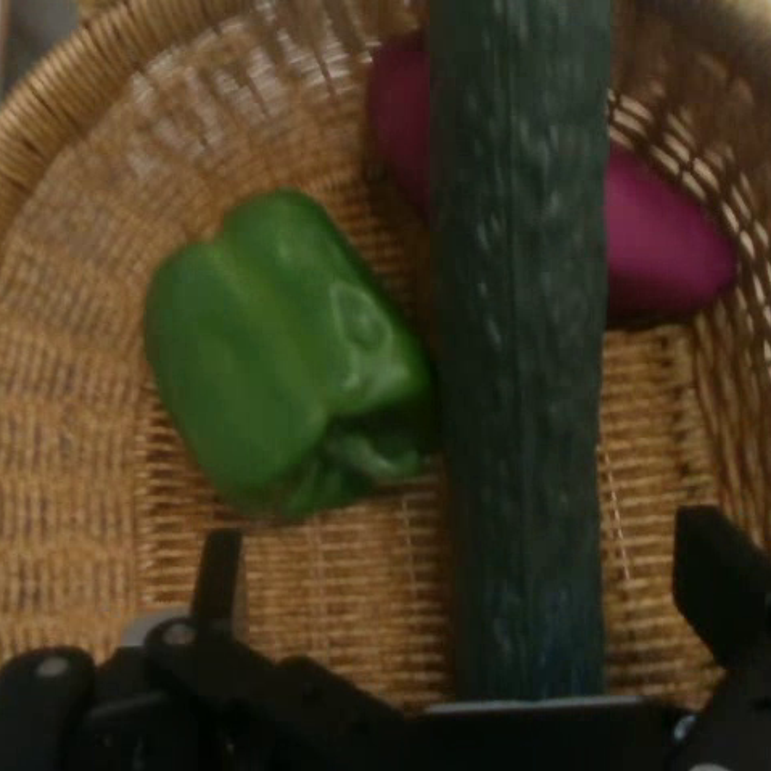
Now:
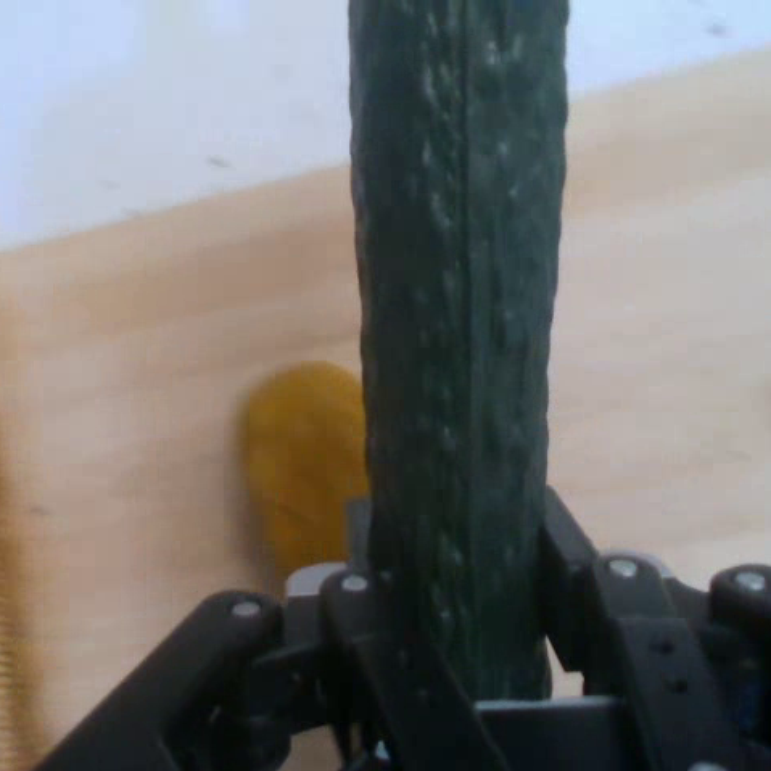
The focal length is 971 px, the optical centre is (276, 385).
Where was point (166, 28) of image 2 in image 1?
out of view
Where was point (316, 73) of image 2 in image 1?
out of view
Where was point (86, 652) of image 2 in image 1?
out of view
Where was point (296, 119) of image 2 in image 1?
out of view
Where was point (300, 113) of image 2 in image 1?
out of view
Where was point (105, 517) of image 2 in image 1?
out of view
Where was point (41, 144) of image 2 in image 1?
out of view
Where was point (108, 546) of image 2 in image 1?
out of view
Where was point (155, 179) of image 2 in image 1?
out of view
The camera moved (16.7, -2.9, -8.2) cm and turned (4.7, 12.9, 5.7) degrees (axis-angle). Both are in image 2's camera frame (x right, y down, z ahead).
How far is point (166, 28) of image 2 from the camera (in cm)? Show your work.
Match in image 1: out of view, so can't triangulate
Depth by eye ~ 38.3 cm
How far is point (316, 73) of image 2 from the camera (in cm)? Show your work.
Match in image 1: out of view, so can't triangulate
Depth by eye ~ 36.9 cm
